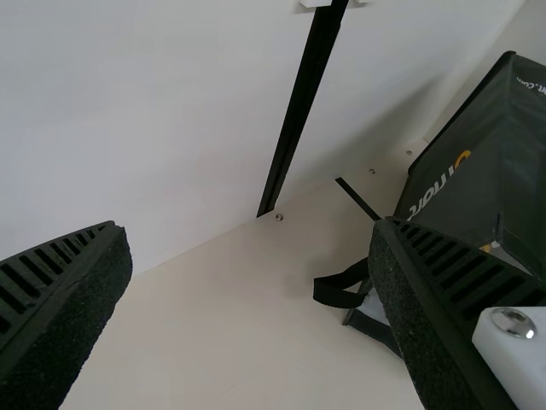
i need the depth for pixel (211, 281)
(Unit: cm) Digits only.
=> 48.4
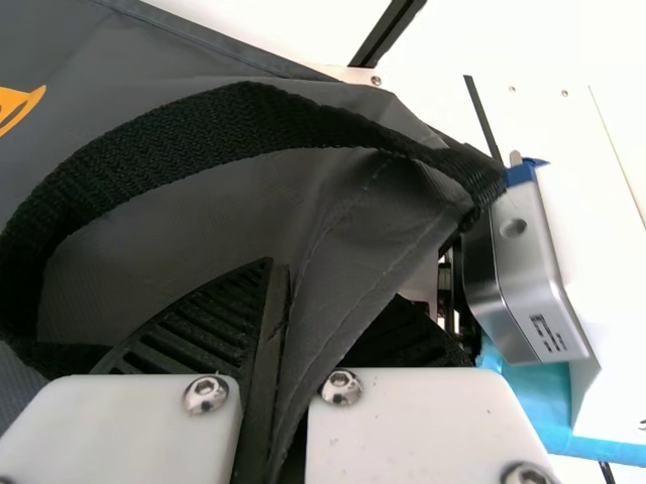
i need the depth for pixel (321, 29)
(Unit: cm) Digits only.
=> 41.1
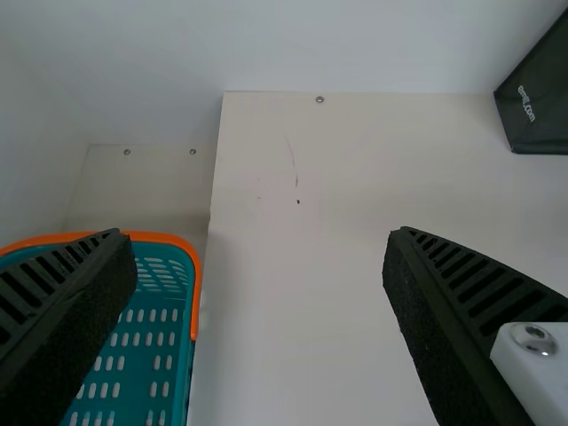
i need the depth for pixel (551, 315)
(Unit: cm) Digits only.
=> 7.2
